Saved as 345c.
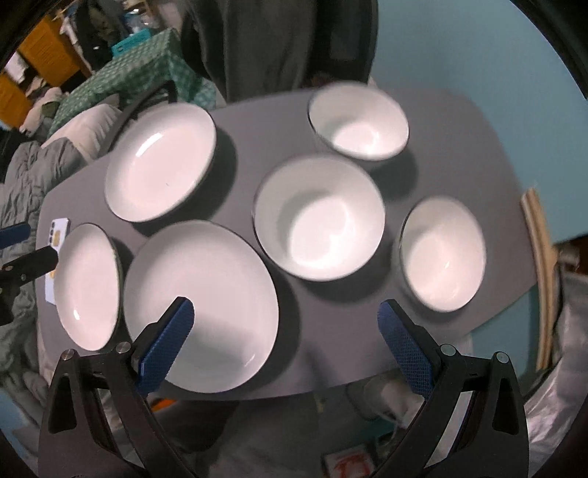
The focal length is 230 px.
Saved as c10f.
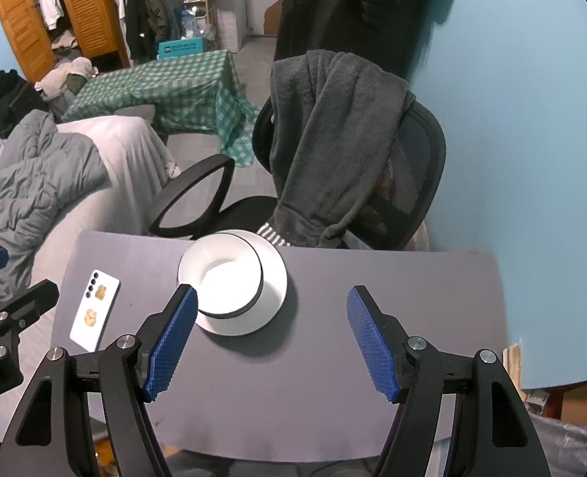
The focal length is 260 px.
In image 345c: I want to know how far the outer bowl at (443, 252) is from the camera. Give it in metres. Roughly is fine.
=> 0.22 m
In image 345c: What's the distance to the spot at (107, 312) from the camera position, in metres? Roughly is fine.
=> 0.21 m
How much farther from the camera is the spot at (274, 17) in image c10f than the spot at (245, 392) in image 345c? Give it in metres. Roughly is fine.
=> 1.75 m
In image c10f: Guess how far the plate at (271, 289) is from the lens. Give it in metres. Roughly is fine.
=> 0.39 m
